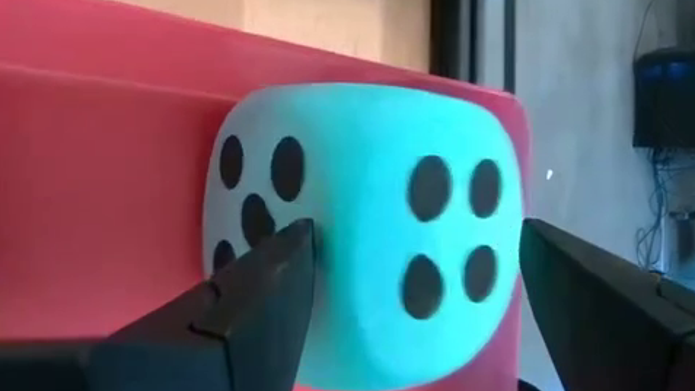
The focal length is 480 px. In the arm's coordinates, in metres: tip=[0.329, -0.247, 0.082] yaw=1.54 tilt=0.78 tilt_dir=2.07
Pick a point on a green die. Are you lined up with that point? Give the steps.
Green die: pixel (382, 250)
Spot straight below the gripper: (403, 235)
Gap right in the image ~ -0.006 m
Gap up in the image ~ -0.003 m
Image right, in the arm's axes = (cos(yaw), sin(yaw)) = (cos(1.54), sin(1.54)) = (0.031, 1.000)
Image up, in the arm's axes = (-sin(yaw), cos(yaw)) = (-1.000, 0.031)
Move = gap right * image right + gap up * image up = -0.006 * (0.031, 1.000) + (-0.003) * (-1.000, 0.031) = (0.003, -0.006) m
Target = tip + move = (0.329, -0.247) + (0.003, -0.006) = (0.332, -0.253) m
Length of the move = sqrt(0.003**2 + (-0.006)**2) = 0.007 m
Lined up (within 0.02 m)? 0.007 < 0.02, so yes
